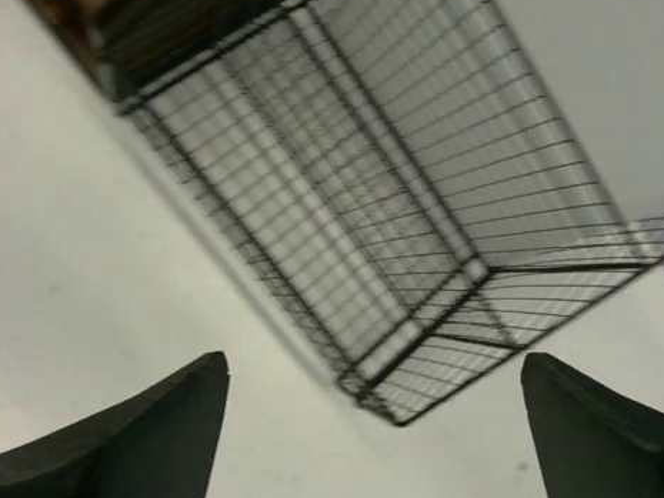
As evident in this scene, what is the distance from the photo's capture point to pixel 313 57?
17.01 inches

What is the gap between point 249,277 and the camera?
0.41 m

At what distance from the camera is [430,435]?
0.45 meters

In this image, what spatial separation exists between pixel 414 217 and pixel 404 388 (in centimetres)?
13.6

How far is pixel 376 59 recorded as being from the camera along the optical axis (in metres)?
0.43

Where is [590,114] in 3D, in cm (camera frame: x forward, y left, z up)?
(32.0, -15.1, 7.9)

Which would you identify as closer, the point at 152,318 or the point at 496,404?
the point at 152,318

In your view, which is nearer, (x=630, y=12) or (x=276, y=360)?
(x=630, y=12)

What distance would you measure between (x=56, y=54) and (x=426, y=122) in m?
0.26

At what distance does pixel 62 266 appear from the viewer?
376mm

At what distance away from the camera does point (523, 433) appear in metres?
0.48

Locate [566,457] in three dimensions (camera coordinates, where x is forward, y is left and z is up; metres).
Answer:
(0.111, -0.049, -0.044)

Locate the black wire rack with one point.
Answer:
[390, 219]

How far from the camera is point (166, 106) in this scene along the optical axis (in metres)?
0.40

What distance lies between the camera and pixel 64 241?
0.38 meters

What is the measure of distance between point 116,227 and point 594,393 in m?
0.35

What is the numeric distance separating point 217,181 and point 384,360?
0.599 feet

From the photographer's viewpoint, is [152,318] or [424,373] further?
[424,373]
